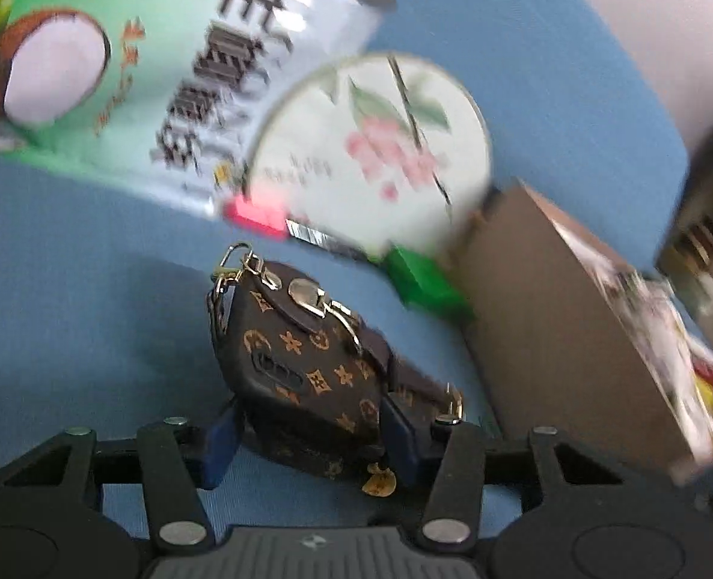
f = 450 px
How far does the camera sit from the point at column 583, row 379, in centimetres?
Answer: 26.8 centimetres
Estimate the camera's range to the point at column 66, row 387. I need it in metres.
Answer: 0.139 metres
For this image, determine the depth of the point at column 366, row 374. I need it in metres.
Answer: 0.159 metres
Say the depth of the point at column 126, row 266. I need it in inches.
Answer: 8.0 inches
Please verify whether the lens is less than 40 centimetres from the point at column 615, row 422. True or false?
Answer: true
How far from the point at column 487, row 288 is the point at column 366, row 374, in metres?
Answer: 0.229 metres
